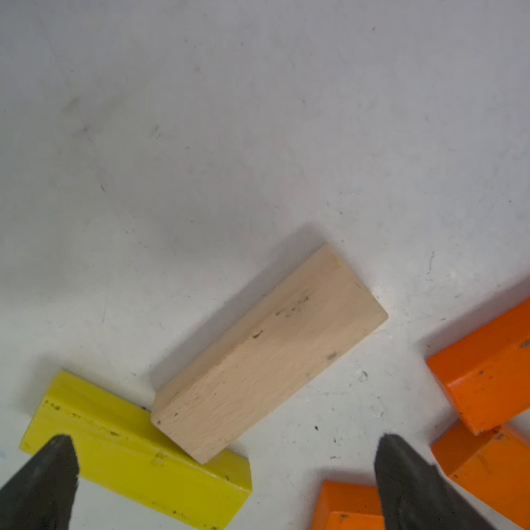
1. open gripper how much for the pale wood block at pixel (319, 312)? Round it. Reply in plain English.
Somewhere near 3 centimeters.
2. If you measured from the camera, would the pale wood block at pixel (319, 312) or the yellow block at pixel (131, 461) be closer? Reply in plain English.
That would be the pale wood block.
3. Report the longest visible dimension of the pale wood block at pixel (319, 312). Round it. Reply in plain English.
It's 9 centimeters long.
